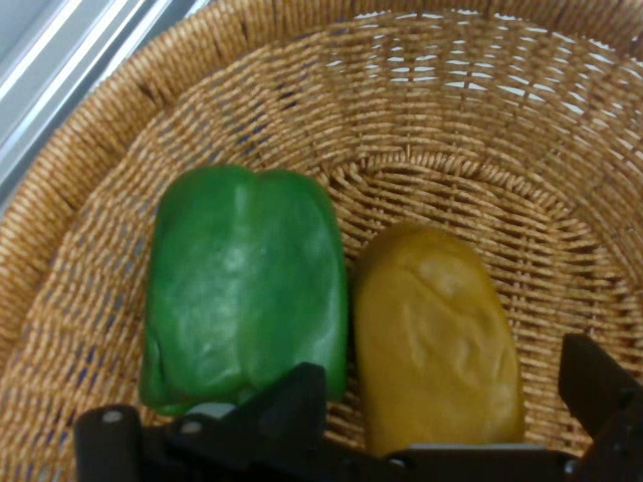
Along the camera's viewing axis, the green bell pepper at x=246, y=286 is 165 mm out.
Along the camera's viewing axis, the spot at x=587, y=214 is 213 mm out.
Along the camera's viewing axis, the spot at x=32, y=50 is 232 mm out.
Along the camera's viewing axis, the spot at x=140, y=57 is 176 mm out.
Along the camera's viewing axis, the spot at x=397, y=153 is 224 mm out.
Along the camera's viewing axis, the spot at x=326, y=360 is 164 mm out.
